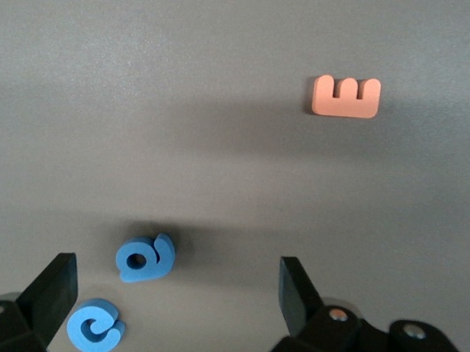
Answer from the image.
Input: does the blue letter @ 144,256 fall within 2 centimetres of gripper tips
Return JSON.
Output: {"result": false}
